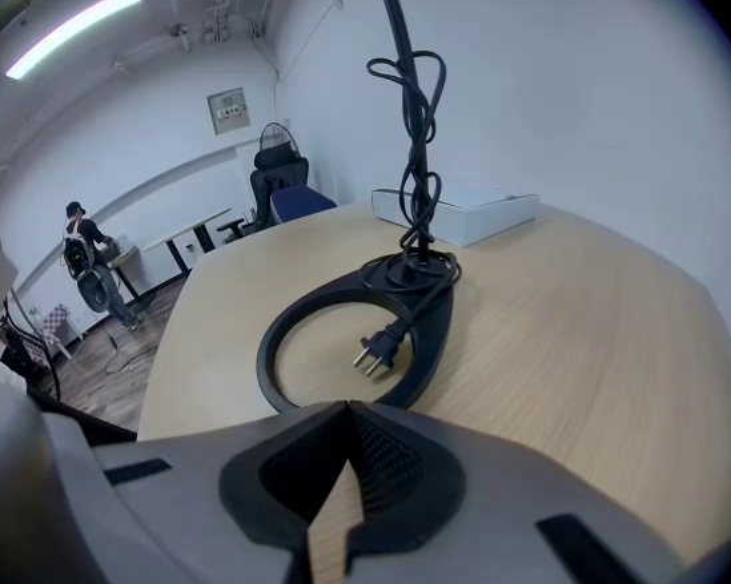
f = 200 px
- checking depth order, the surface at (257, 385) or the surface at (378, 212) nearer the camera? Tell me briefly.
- The surface at (257, 385) sits closer.
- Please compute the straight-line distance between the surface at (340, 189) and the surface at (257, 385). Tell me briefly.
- Roughly 73.7 inches.
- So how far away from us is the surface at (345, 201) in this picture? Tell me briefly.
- 68.1 inches or so.
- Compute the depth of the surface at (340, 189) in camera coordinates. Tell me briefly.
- It's 67.5 inches away.
